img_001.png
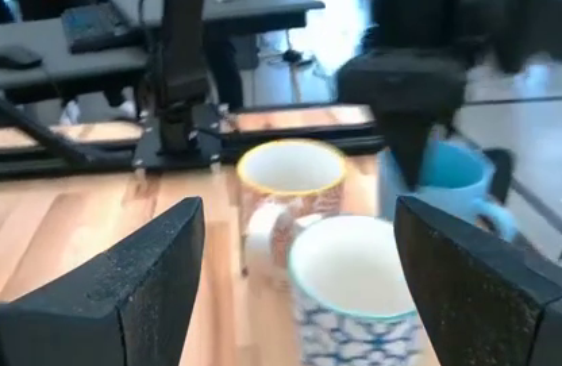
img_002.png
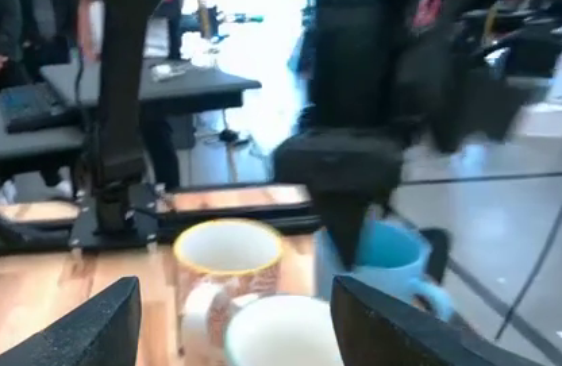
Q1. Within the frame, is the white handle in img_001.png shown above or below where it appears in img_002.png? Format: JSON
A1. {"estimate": "above"}

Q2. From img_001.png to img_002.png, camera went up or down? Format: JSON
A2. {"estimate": "up"}

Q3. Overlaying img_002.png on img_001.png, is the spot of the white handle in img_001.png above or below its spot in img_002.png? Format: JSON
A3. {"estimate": "above"}

